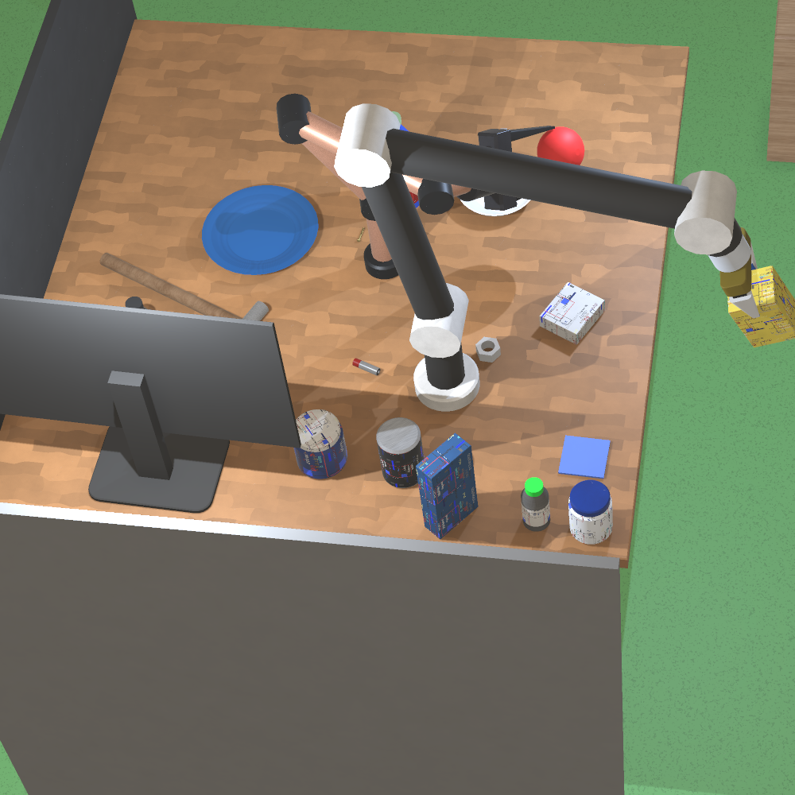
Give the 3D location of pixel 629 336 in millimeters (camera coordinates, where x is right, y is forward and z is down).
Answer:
(407, 3828, -107)

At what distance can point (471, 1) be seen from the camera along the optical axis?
5.532m

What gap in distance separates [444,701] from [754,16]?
244.9 cm

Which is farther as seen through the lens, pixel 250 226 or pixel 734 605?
pixel 734 605

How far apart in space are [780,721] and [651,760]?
26.6 centimetres

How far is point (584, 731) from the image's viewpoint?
3.611 meters

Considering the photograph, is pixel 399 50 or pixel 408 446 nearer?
pixel 408 446

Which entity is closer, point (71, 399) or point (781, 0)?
point (71, 399)

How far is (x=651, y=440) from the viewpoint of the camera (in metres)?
4.686

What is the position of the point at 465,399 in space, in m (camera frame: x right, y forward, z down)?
(0.117, 3.753, 0.003)

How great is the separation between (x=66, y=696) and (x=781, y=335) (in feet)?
4.553

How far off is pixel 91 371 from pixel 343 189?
76.0cm

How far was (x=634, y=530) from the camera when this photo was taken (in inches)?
179.34

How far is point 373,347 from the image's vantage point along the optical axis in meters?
3.868

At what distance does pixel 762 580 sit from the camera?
14.618ft

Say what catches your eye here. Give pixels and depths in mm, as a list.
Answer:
- monitor [147, 391]: 3550 mm
- jar [590, 512]: 3507 mm

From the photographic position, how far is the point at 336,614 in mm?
3427

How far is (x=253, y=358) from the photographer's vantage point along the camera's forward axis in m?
3.429
